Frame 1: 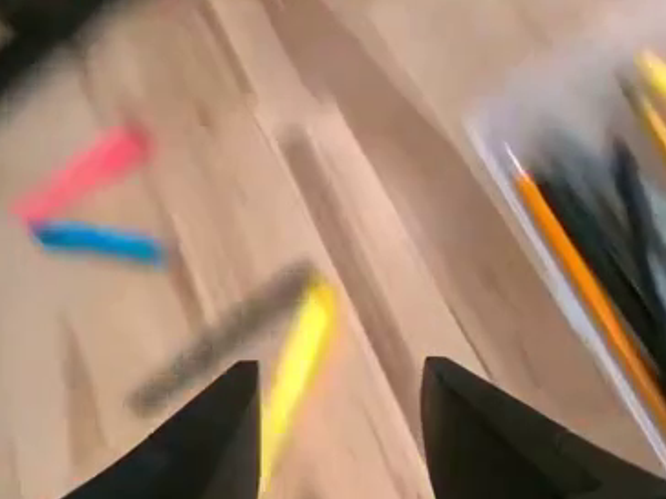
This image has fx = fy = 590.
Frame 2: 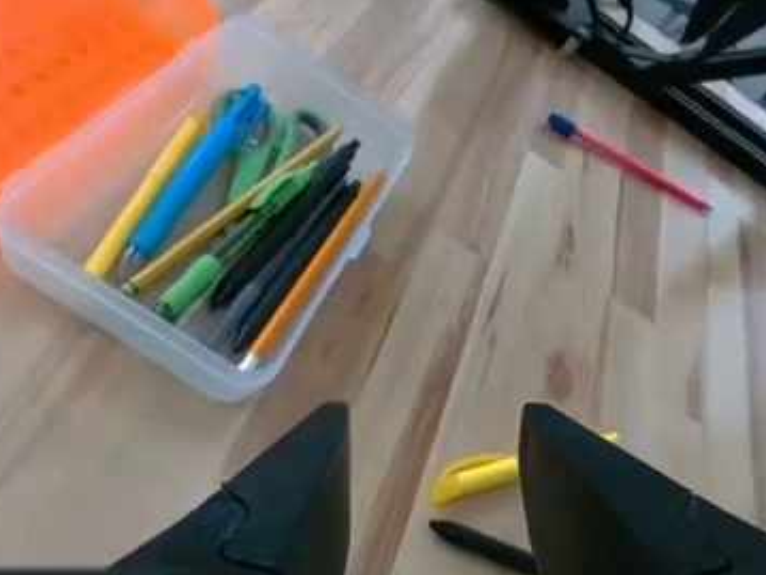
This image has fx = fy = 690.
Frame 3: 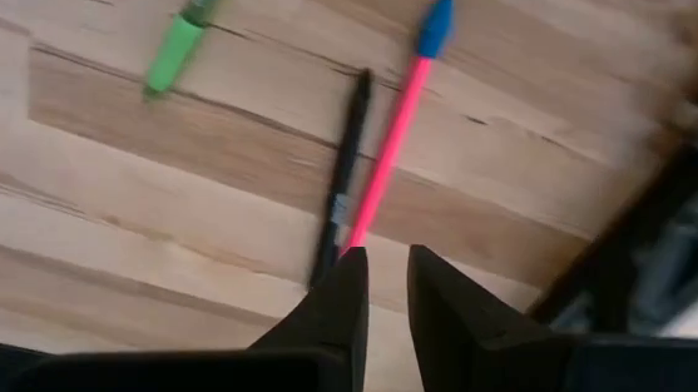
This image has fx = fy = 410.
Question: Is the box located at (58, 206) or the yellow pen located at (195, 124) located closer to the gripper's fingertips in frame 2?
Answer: box

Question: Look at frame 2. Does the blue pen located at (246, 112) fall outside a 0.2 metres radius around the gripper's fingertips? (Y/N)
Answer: Y.

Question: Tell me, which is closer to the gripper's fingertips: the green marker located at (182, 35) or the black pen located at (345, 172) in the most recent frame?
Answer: black pen

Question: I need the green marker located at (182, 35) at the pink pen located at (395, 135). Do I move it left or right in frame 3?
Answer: right

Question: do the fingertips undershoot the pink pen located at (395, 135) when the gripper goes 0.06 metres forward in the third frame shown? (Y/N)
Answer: Y.

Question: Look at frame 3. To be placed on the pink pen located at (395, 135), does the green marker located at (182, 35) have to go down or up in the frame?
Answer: down

